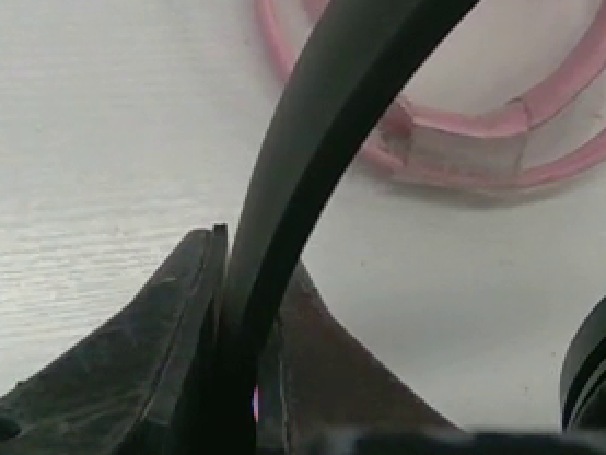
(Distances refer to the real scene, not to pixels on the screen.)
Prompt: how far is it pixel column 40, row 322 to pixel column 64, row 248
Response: Close to 2.9 centimeters.

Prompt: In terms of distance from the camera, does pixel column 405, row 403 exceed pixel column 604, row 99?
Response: No.

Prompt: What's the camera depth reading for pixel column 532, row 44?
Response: 40.3 centimeters from the camera.

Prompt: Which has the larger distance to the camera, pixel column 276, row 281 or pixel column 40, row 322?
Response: Pixel column 40, row 322 is deeper.

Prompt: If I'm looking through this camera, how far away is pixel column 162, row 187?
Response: Pixel column 162, row 187 sits about 37.1 centimeters away.

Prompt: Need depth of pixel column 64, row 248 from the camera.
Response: The depth is 36.1 centimeters.

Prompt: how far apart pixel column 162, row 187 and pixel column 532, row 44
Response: Roughly 16.8 centimeters in a straight line.

